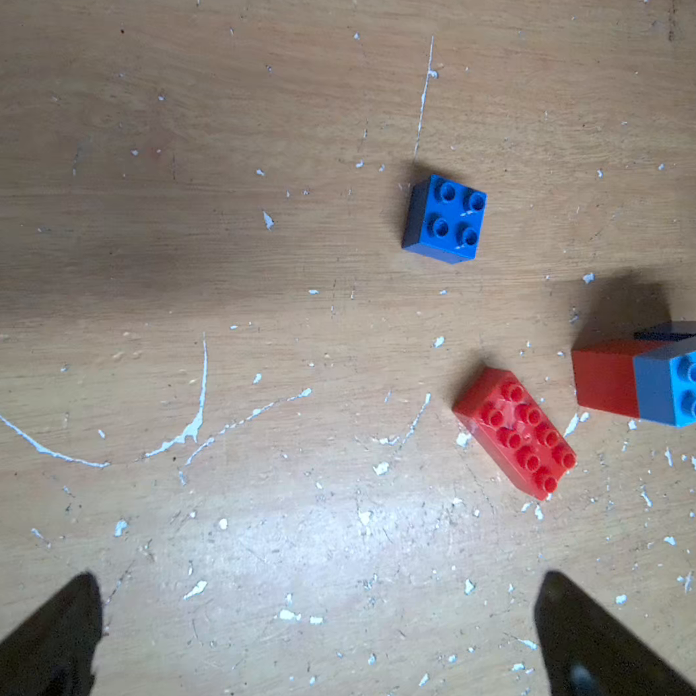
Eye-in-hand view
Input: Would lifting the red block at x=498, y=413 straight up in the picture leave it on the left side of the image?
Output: no
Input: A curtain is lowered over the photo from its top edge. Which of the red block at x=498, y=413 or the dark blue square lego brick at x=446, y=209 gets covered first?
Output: the dark blue square lego brick
